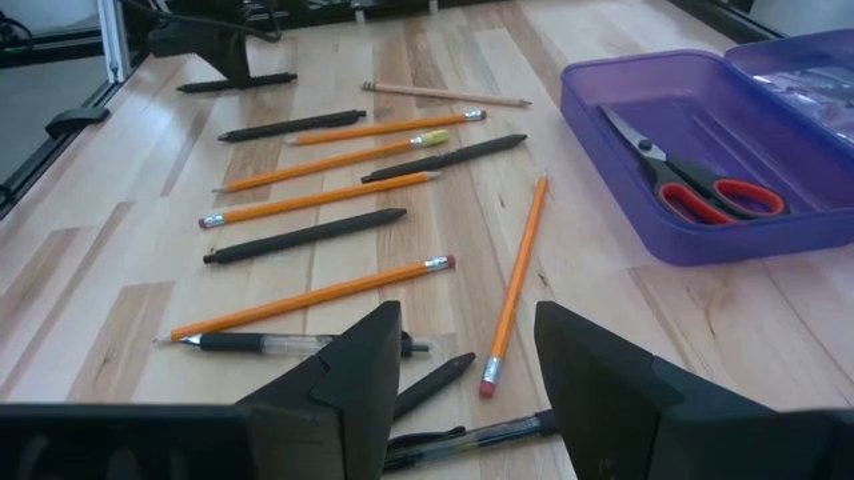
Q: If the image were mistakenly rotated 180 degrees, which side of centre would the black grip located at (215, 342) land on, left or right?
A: right
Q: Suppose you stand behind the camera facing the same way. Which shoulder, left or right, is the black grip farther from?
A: right
